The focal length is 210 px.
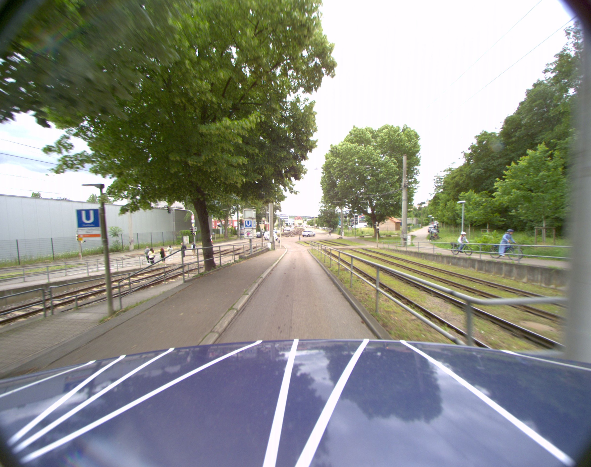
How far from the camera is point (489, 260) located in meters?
11.9

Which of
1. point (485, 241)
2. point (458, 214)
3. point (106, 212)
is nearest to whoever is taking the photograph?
point (485, 241)

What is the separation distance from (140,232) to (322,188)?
34322 mm

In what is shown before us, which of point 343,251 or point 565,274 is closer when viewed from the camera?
point 565,274

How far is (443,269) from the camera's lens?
1307 centimetres

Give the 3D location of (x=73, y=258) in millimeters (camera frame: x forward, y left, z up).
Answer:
(23654, 25396, -2577)

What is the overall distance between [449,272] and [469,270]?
3.52 feet

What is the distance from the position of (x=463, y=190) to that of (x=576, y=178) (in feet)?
141

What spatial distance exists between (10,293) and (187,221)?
110 feet

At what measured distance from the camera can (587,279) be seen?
7205 millimetres

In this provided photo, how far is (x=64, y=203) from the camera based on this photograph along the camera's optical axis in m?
25.6

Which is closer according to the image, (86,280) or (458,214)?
(86,280)

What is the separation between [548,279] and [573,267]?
2236 millimetres

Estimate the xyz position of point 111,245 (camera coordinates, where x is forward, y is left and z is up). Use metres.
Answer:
(28.07, 25.00, -1.32)

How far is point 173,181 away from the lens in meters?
5.95

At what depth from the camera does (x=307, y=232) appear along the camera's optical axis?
55.0 m

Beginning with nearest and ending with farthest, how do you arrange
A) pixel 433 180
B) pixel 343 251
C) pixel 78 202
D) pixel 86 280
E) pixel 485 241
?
1. pixel 86 280
2. pixel 485 241
3. pixel 343 251
4. pixel 78 202
5. pixel 433 180

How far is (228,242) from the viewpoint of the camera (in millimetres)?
42734

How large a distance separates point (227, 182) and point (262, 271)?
4.48 metres

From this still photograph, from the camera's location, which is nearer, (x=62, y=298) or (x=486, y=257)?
(x=62, y=298)

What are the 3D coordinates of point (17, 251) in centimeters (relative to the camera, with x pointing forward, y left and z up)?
(2168, 2917, -166)

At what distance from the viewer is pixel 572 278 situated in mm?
7588

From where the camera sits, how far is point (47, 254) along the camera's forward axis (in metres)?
24.0
